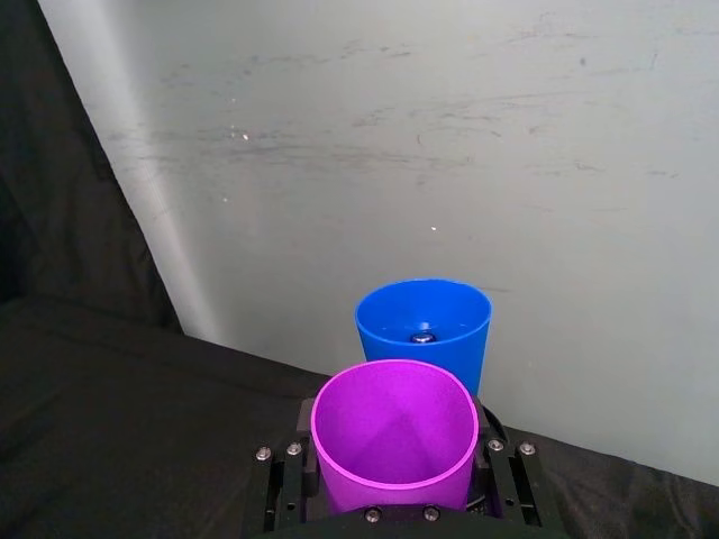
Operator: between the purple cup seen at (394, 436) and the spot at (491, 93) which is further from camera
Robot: spot at (491, 93)
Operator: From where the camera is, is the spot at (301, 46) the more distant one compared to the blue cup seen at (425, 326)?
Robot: Yes
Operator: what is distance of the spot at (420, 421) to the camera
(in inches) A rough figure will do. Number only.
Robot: 6
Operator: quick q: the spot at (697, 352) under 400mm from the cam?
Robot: No
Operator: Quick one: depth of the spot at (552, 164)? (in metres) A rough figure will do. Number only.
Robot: 0.54
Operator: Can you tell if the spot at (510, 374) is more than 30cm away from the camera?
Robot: Yes
